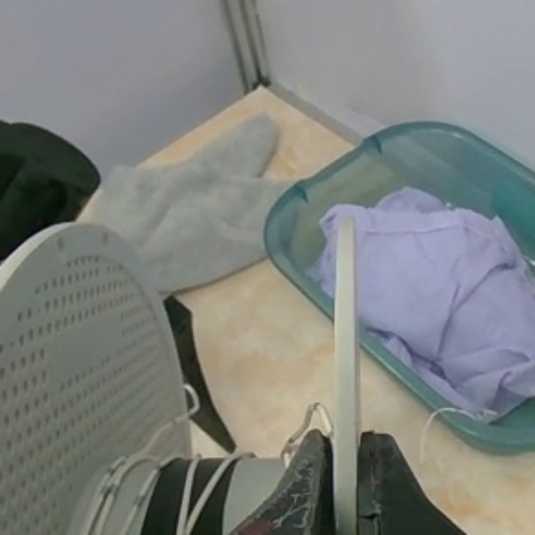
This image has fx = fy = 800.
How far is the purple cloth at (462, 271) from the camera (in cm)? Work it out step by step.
Actual size: about 15.8 cm
Edge pixels: (390, 350), (505, 226)
Size in pixels = sqrt((505 - 390)^2 + (350 - 226)^2) = 169 px
Depth = focal length * actual size / size in pixels = 800 * 15.8 / 169 = 74.8 cm
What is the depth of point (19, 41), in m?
0.819
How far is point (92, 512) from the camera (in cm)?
17.2
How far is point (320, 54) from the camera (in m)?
0.938
